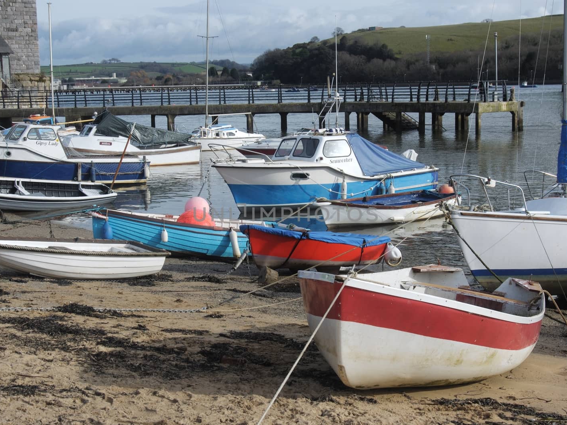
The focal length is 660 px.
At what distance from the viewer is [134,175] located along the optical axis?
77.5 feet

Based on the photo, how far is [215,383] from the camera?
5958 mm

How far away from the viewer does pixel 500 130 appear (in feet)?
149

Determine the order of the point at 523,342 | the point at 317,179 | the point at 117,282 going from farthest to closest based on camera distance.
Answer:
the point at 317,179, the point at 117,282, the point at 523,342

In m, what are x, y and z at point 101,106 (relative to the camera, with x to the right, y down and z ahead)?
(-12.80, -7.49, 46.67)

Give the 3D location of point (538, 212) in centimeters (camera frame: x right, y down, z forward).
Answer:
(385, -1, 1000)

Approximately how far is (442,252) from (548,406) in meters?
8.10

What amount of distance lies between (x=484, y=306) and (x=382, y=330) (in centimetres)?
207

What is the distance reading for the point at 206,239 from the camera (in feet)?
40.6

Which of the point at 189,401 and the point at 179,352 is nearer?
the point at 189,401

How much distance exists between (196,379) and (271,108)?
36.3m

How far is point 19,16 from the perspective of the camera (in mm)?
54801

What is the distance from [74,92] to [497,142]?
38145 mm

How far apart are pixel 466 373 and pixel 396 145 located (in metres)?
32.3

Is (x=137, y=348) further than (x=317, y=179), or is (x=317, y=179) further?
(x=317, y=179)

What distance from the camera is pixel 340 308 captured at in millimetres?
5652

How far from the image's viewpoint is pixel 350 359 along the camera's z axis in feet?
18.9

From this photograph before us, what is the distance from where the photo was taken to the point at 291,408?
18.1ft

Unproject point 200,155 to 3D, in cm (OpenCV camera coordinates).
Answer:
(-385, -265, 3069)

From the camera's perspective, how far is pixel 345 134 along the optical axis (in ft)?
58.2

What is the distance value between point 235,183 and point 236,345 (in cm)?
1113

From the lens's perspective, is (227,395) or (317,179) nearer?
(227,395)

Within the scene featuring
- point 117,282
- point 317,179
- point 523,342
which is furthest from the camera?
point 317,179
